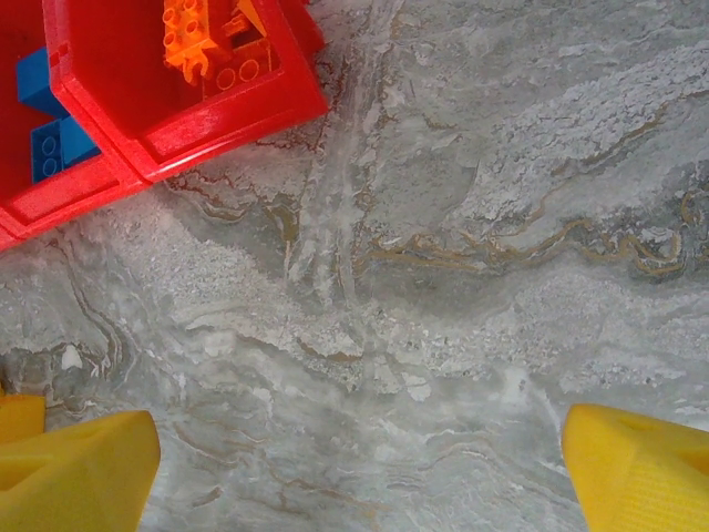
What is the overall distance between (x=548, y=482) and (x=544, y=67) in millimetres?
196

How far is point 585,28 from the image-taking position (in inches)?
8.08

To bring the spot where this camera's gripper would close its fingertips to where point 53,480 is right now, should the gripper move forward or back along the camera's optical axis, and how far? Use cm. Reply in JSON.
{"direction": "back", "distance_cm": 2.9}

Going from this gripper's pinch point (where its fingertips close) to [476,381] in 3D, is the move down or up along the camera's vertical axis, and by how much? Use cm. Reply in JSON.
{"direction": "down", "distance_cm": 2.0}

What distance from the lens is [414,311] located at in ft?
0.730

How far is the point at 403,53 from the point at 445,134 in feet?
0.180

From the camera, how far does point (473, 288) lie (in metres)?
0.213

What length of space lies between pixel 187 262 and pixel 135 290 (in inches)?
1.90

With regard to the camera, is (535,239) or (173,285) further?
(173,285)

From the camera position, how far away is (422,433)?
215 mm

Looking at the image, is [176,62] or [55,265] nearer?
[176,62]

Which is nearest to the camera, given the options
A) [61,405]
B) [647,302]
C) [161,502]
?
[647,302]

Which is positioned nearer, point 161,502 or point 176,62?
point 176,62

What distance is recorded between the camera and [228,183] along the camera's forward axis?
0.275 m

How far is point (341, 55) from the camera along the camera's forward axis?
0.831ft

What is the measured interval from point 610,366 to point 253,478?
0.648 ft

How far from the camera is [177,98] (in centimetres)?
28.1

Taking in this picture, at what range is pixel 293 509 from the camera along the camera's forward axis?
0.237 metres

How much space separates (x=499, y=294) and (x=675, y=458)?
143mm

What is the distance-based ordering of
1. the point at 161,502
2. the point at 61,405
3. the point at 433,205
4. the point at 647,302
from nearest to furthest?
the point at 647,302 → the point at 433,205 → the point at 161,502 → the point at 61,405

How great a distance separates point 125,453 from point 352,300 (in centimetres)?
16.0

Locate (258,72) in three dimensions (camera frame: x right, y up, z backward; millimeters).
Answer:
(-55, 110, -243)

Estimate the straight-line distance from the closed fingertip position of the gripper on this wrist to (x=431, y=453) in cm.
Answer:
13.7

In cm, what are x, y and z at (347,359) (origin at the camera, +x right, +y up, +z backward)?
(-0.5, -5.0, -23.4)

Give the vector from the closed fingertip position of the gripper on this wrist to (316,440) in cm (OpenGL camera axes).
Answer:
(-2.3, -6.0, -14.3)

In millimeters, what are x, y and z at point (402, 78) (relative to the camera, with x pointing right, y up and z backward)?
(26, 104, -238)

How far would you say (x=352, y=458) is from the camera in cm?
22.7
